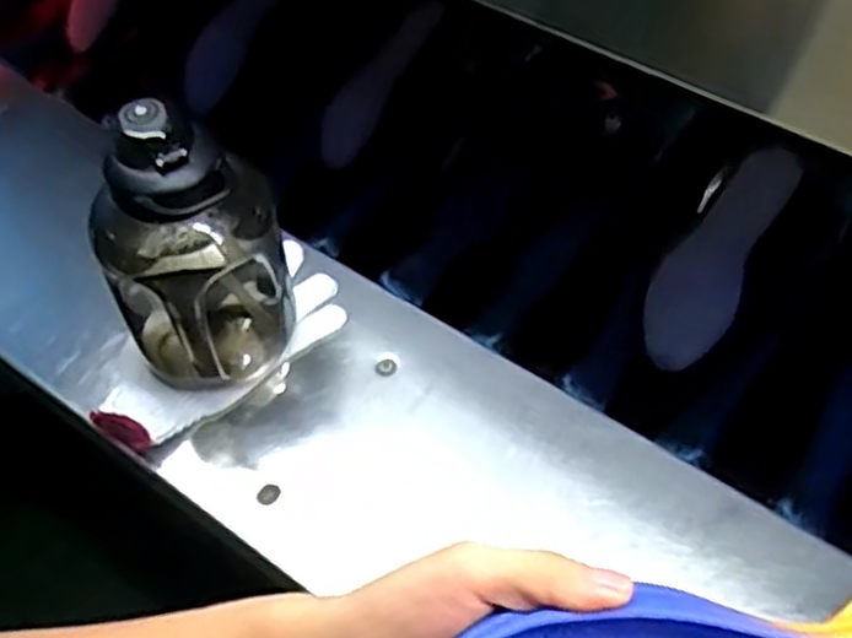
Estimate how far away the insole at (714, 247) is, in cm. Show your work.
Edges: (765, 148), (661, 369)
True size ≈ 20.7 cm
Size in pixels = sqrt((765 - 661)^2 + (369 - 148)^2) = 244 px
Focal length ≈ 890 px
Distance from the camera = focal length * true size / size in pixels = 890 * 20.7 / 244 = 75.5 cm
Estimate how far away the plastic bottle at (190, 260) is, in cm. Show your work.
Edges: (151, 97), (224, 386)
True size ≈ 20.9 cm
Size in pixels = sqrt((224 - 151)^2 + (386 - 97)^2) = 298 px
Distance from the camera = focal length * true size / size in pixels = 890 * 20.9 / 298 = 62.4 cm
